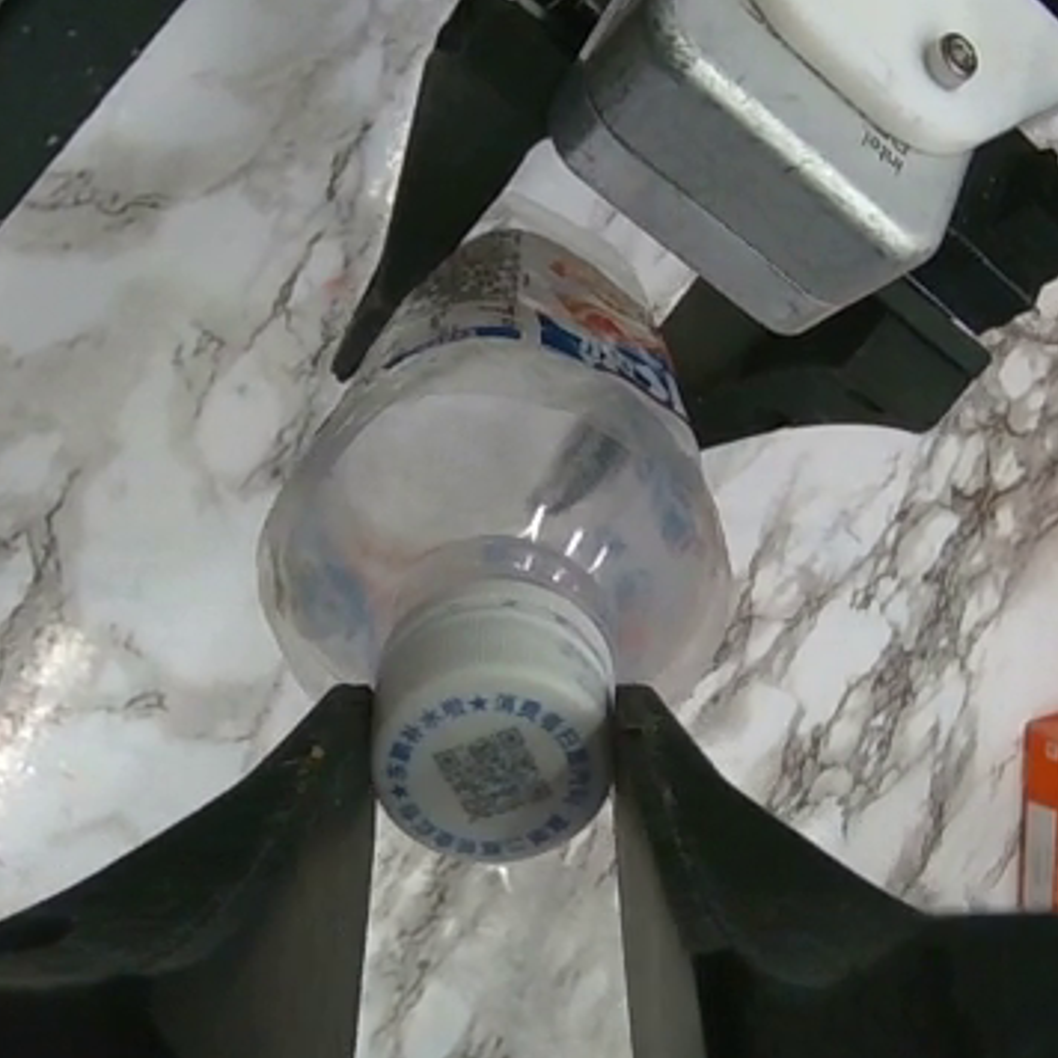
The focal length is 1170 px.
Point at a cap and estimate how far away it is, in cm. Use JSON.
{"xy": [491, 756], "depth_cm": 13.8}
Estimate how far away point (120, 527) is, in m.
0.378
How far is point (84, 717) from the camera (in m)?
0.382
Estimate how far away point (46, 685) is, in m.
0.375
